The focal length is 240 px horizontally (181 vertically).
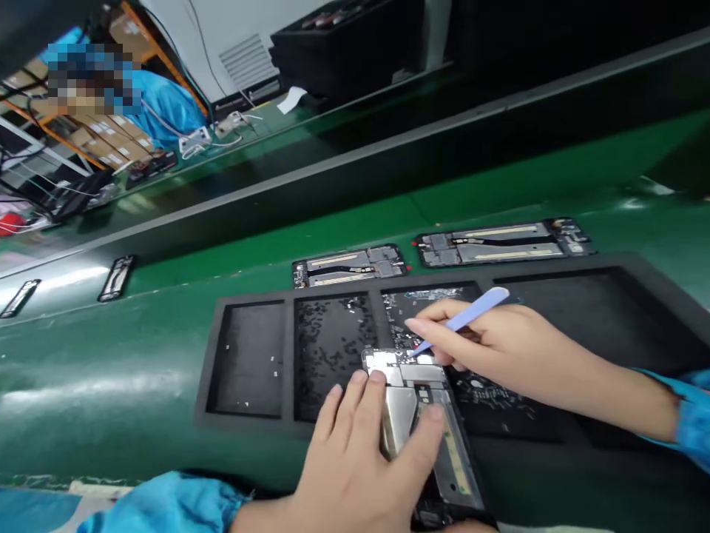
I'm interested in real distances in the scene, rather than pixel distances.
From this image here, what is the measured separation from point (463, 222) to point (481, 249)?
0.227 ft

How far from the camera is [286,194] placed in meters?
0.844

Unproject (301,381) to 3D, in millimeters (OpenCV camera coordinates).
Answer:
(-64, 188, 280)

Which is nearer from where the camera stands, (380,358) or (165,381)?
(380,358)

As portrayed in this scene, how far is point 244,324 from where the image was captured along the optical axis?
33.1cm

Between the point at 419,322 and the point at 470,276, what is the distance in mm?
132

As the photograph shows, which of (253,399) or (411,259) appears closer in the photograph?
(253,399)

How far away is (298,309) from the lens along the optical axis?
13.16 inches

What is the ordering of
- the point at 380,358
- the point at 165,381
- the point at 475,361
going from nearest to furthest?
the point at 475,361 < the point at 380,358 < the point at 165,381

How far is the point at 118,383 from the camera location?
30.2cm

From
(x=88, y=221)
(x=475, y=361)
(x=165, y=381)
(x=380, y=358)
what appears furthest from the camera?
(x=88, y=221)

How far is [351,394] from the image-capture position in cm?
23.5

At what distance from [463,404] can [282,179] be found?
2.033ft

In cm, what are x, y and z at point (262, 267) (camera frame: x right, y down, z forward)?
(-16.9, 0.2, 41.2)

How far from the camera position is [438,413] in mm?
214

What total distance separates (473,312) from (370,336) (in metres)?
0.136

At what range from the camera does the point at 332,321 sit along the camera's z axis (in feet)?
1.057

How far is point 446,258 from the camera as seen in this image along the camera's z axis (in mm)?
371

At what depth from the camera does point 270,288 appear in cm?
36.9

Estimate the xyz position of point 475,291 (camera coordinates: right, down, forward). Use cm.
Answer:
(13.3, 3.9, 32.4)

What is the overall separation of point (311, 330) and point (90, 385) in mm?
444

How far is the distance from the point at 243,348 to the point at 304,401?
0.393 feet

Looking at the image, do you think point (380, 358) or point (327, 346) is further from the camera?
point (327, 346)
